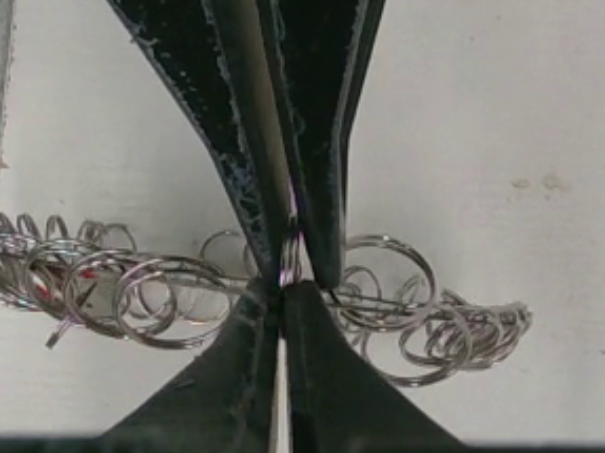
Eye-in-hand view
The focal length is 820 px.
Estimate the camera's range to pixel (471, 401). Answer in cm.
30.2 centimeters

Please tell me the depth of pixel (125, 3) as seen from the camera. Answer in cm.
11.3 centimeters

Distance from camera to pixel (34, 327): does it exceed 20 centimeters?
yep

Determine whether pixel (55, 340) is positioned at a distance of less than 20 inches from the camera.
yep

